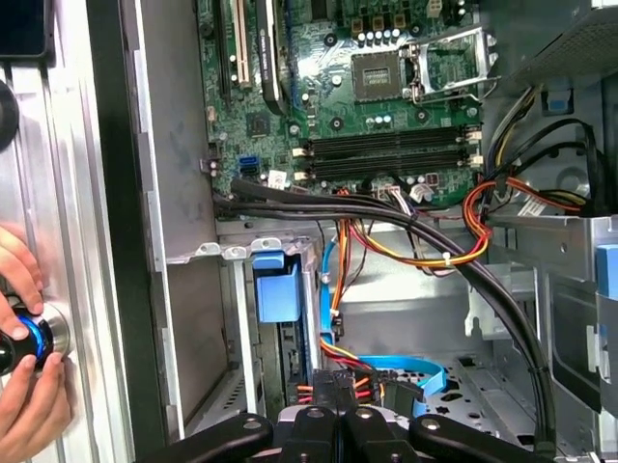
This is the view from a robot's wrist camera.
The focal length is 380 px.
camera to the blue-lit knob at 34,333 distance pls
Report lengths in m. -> About 0.374 meters
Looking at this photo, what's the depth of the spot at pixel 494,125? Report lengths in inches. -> About 13.3 inches
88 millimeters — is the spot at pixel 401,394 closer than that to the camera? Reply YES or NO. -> NO
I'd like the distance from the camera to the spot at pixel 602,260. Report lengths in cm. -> About 18.7 centimeters
